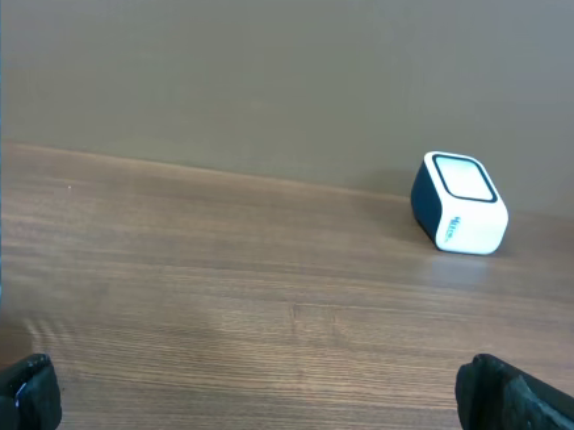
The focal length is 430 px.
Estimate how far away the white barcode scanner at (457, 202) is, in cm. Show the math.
True span ≈ 11.6 cm
Opposite edges: (412, 197), (506, 209)
Span in pixels = √((506 - 412)² + (209 - 197)²) = 95 px
Distance = focal length · true span / span in pixels = 430 · 11.6 / 95 = 52.5 cm
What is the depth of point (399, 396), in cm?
32.3
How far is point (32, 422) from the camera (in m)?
0.085
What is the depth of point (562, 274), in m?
0.529
